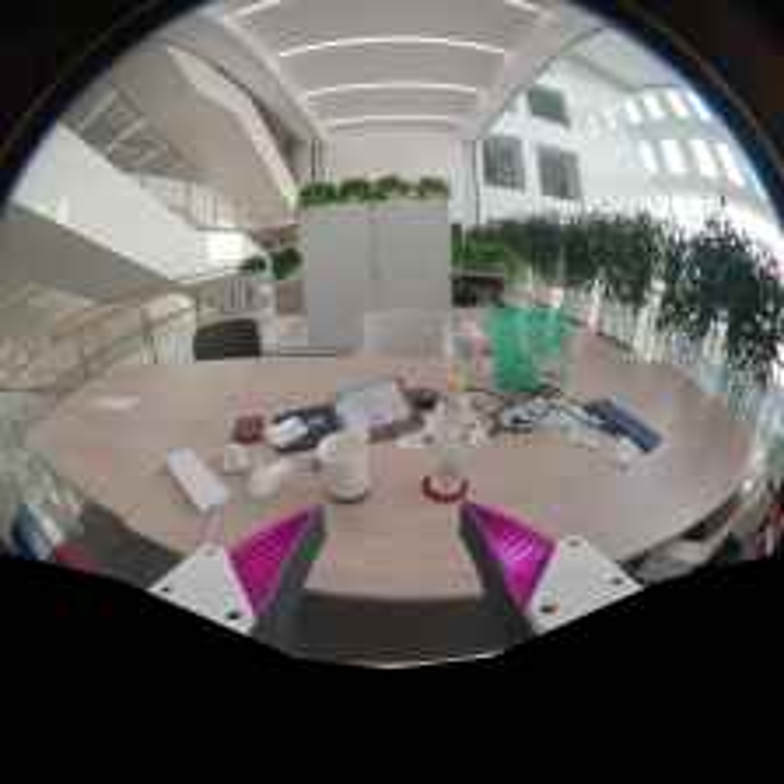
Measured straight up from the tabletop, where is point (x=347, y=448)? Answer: around 7.9 centimetres
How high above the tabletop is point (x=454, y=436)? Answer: around 13.5 centimetres
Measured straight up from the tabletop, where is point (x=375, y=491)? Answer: around 0.0 centimetres
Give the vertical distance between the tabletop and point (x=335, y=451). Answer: around 7.6 centimetres
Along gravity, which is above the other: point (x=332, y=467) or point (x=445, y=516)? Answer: point (x=332, y=467)
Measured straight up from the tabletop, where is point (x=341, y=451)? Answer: around 7.4 centimetres
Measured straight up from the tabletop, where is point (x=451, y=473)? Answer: around 5.5 centimetres
